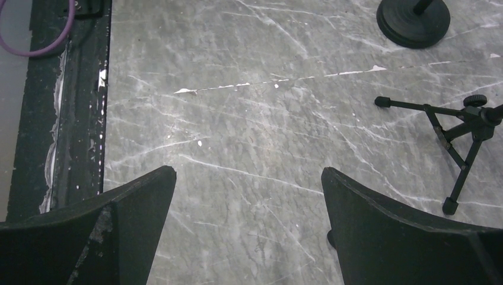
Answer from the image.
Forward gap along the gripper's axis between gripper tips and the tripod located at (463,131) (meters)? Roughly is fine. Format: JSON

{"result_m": 0.13}

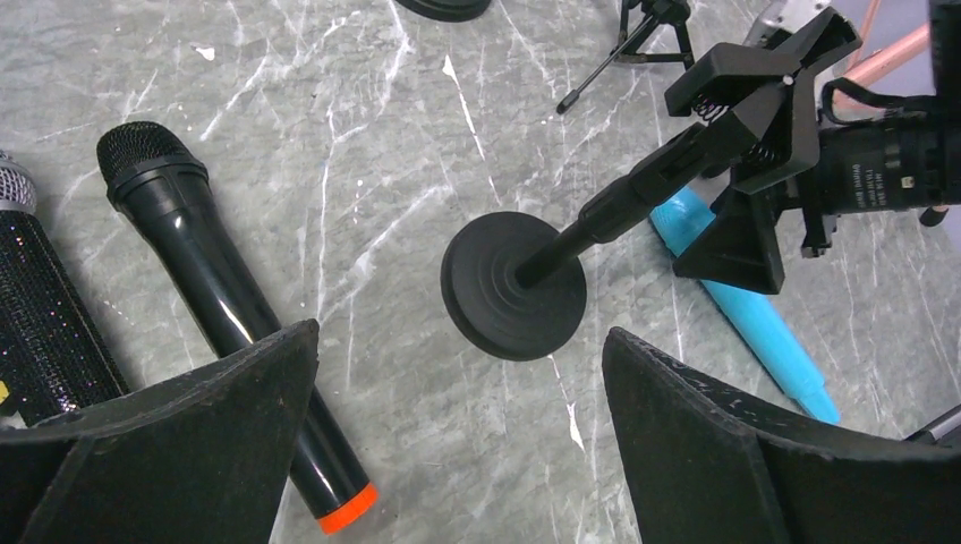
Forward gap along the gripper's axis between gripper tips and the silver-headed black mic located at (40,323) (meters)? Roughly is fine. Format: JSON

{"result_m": 0.04}

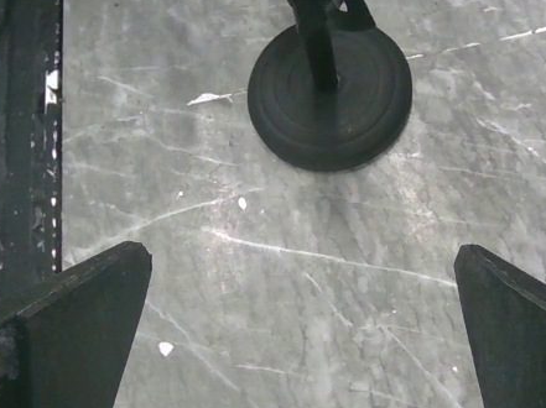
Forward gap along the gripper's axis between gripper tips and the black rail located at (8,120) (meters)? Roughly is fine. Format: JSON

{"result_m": 0.23}

